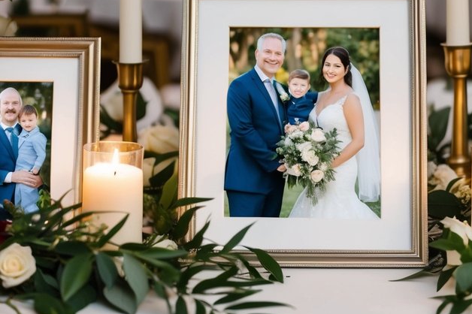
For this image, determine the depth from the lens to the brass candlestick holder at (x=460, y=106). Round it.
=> Estimated at 1.9 meters.
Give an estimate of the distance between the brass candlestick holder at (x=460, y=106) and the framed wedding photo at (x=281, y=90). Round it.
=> Roughly 0.3 meters in a straight line.
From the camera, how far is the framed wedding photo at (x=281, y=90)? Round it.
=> The camera is 1.8 meters from the framed wedding photo at (x=281, y=90).
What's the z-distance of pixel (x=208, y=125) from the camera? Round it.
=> 1.8 meters from the camera.
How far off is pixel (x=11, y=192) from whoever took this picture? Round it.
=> It's about 1.8 meters away.
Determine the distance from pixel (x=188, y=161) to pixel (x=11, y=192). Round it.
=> Approximately 0.2 meters.
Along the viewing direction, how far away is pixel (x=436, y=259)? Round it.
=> I'd estimate 1.8 meters.
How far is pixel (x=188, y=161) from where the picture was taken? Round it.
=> Looks like 1.8 meters.
